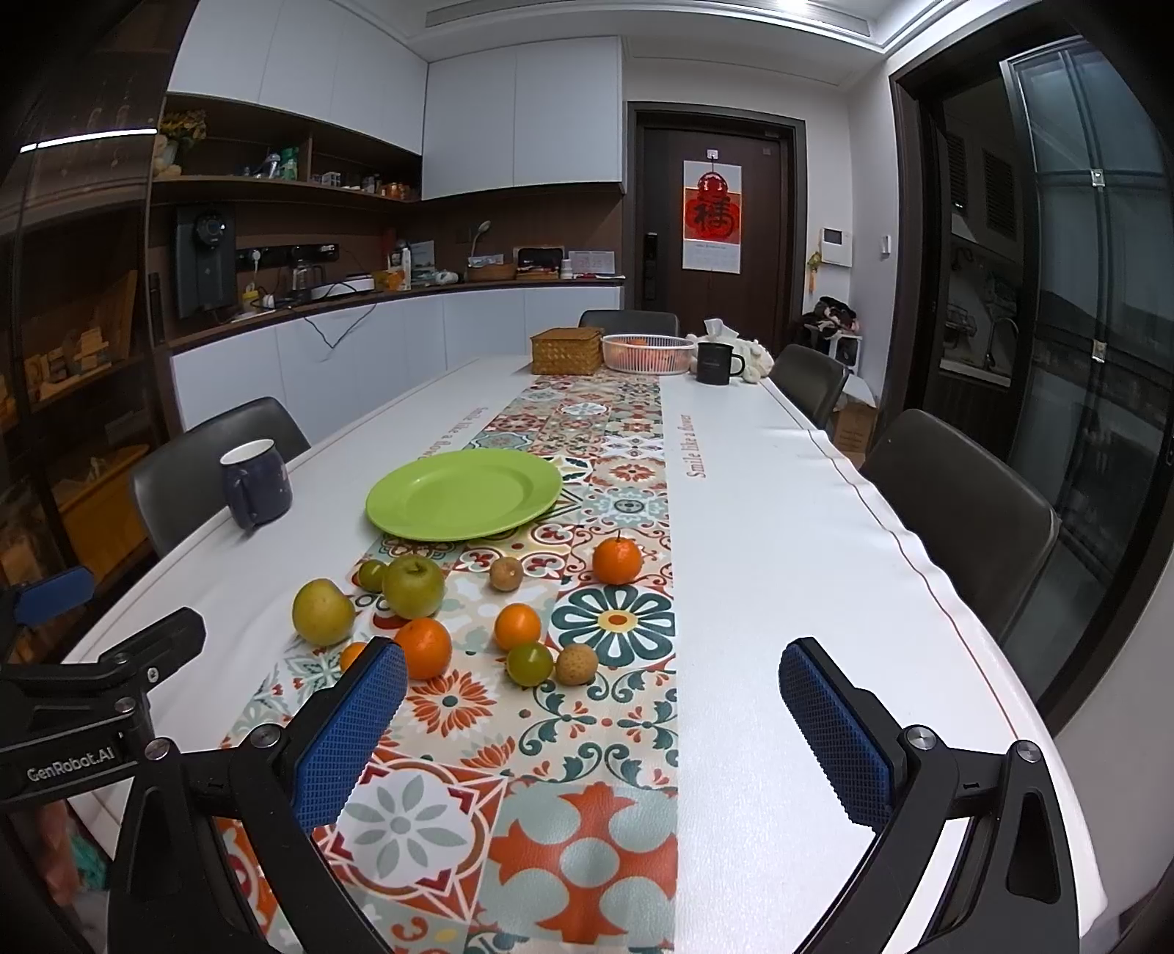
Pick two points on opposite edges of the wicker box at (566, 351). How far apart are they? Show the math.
Actual size ~ 17.1 cm
Edge pixels: (532, 352), (600, 351)
Apparent size = sqrt((600 - 532)**2 + (352 - 351)**2) = 68 px
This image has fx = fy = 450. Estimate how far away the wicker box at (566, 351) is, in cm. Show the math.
Depth = focal length * actual size / apparent size = 450 * 17.1 / 68 = 113.2 cm
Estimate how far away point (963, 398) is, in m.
1.582
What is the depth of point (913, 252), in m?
1.343
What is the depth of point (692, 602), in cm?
34.7
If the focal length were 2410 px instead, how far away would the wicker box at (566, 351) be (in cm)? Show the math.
Depth = focal length * actual size / apparent size = 2410 * 17.1 / 68 = 606.0 cm
